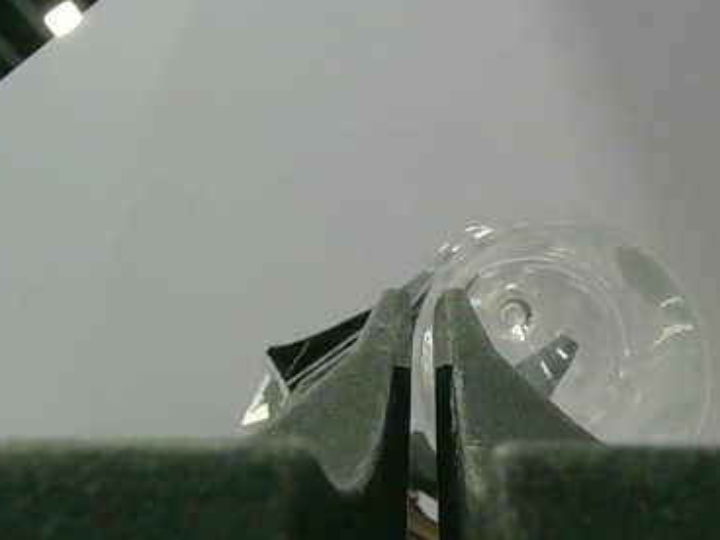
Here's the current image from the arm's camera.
| the spot at pixel [296, 310] depth (from camera) | 28 inches |
| extra camera distance the spot at pixel [515, 141] compared to the spot at pixel [126, 537] | 27 inches |
| Distance (the spot at pixel [296, 310], the spot at pixel [515, 141]) | 10 inches |
| the spot at pixel [511, 112] camera range | 28 inches |
| depth to the spot at pixel [143, 24] | 29 inches |
| range the spot at pixel [415, 63] to the spot at pixel [143, 24] | 10 inches |
| measured distance the spot at pixel [511, 112] to the spot at pixel [296, 180] | 8 inches |
